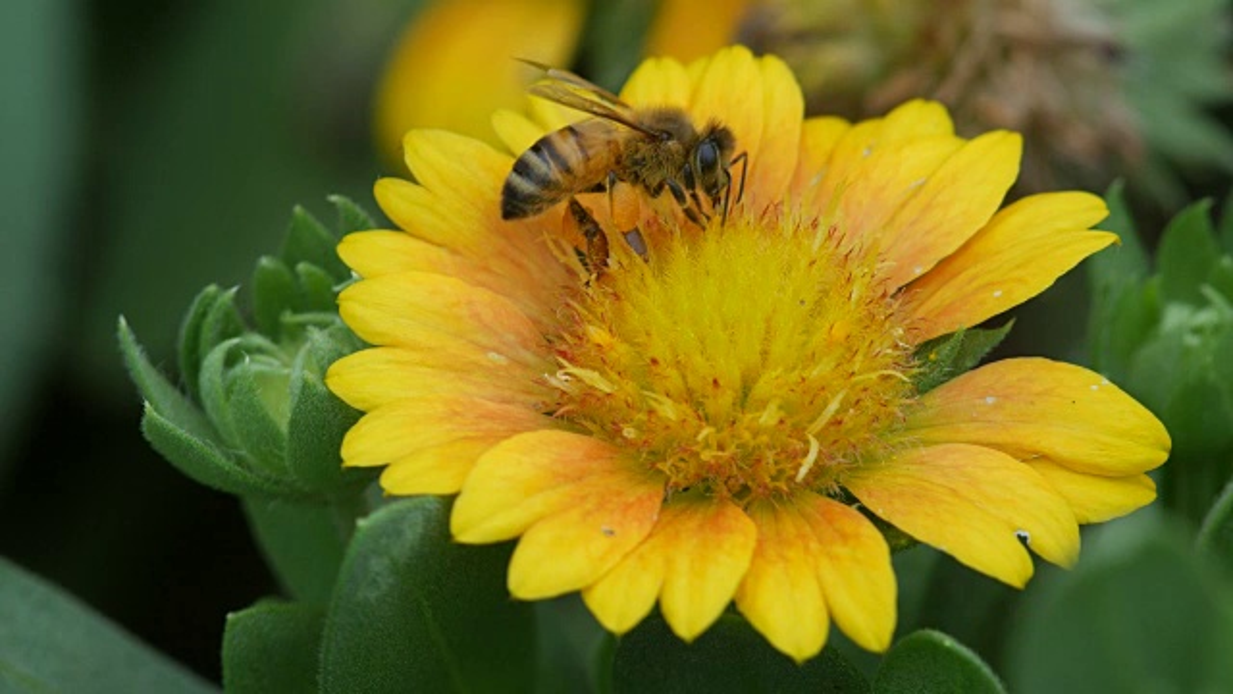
Q: What is the maximum extent of the honey bee (cm)? Return JSON.
A: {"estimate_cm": 1.3}
Q: How far should the jaws open to grab the flower center disc (cm)? Return JSON.
A: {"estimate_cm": 1.9}
Q: Distance of the green leaf at (320, 419) from the lens (cm)? Return JSON.
A: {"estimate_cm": 14.5}
Q: Along the viewing direction, how far away is the orange-tinged petal at (1045, 417) (cm)? Return JSON.
A: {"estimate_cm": 14.5}
